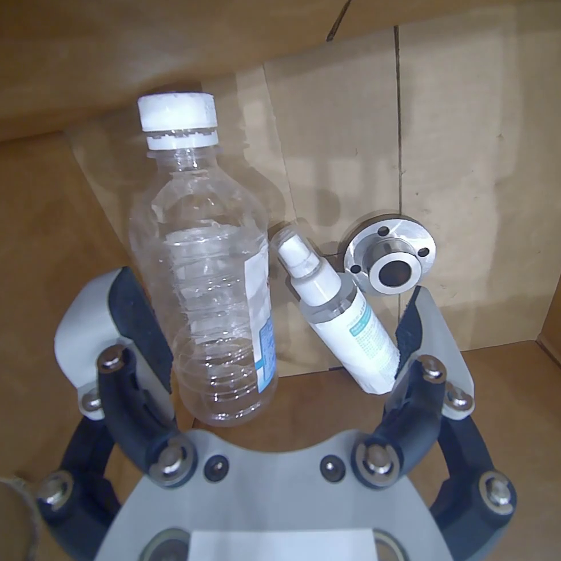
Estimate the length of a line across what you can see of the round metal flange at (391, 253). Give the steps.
True size ≈ 5.1 cm
Opposite edges: (355, 282), (424, 228)
Size in pixels = √((424 - 355)² + (282 - 228)²) = 88 px
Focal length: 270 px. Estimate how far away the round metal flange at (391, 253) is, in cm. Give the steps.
Distance = focal length · true size / size in pixels = 270 · 5.1 / 88 = 15.6 cm
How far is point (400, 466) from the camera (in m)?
0.060
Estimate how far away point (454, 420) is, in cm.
7.9
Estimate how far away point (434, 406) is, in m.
0.073
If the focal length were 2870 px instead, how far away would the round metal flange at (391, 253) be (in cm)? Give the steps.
Distance = focal length · true size / size in pixels = 2870 · 5.1 / 88 = 166.3 cm
